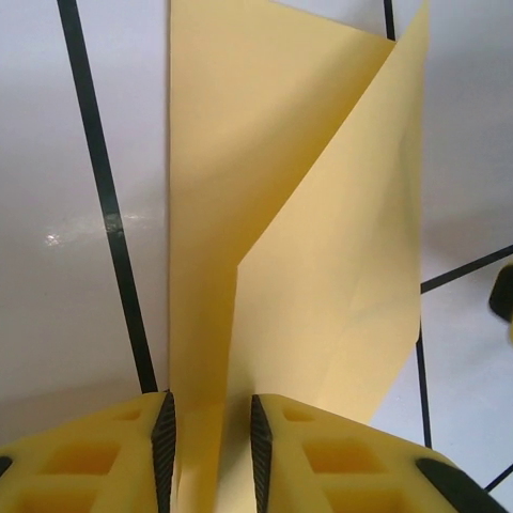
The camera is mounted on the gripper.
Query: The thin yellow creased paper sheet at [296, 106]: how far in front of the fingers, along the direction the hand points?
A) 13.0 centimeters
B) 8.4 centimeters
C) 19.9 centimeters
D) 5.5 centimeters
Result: D) 5.5 centimeters
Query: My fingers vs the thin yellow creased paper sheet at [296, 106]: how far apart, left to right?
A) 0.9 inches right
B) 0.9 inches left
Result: A) 0.9 inches right
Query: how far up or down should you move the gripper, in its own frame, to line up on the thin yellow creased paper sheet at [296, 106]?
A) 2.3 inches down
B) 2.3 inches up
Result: B) 2.3 inches up
